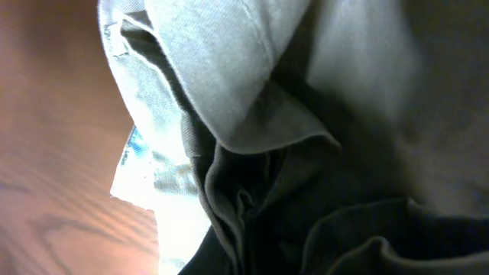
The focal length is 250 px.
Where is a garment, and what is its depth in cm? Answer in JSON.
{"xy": [293, 96], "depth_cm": 13.5}
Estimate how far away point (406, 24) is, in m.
0.115
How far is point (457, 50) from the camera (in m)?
0.111
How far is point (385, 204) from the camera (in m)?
0.131
